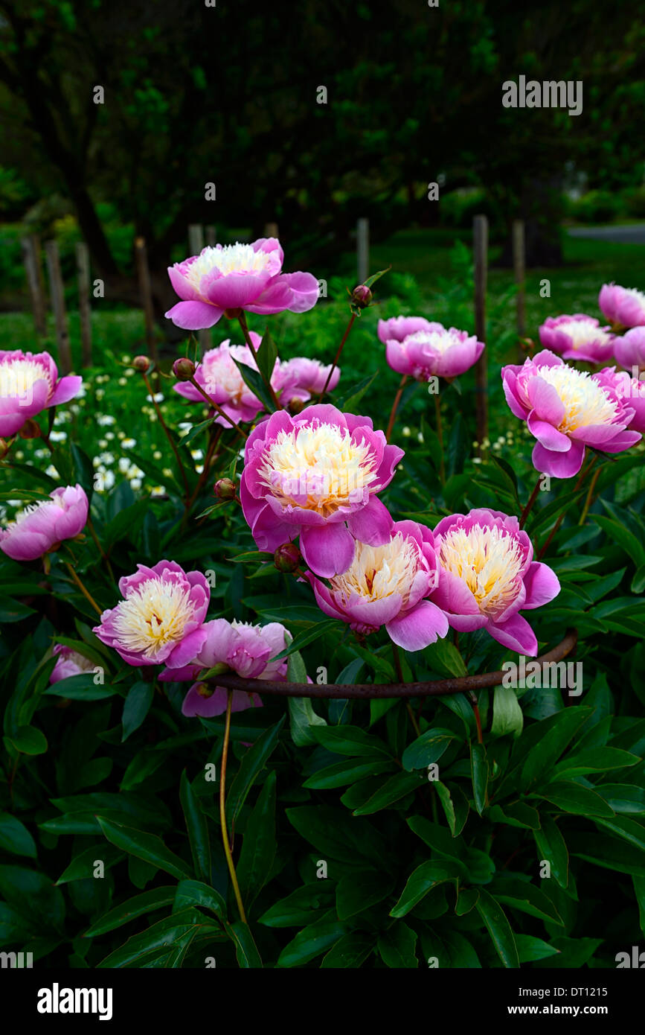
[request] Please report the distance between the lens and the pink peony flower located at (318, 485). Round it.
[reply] 1.1 m
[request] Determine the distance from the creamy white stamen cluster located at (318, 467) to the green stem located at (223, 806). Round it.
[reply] 0.4 m
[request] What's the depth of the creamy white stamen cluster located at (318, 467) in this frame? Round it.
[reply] 1.1 m
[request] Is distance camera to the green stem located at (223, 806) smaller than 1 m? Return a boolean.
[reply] false
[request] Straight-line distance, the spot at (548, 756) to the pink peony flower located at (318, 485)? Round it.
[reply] 0.5 m
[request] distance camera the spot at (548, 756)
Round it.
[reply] 1.4 m
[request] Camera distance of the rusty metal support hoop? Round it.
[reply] 1.3 m
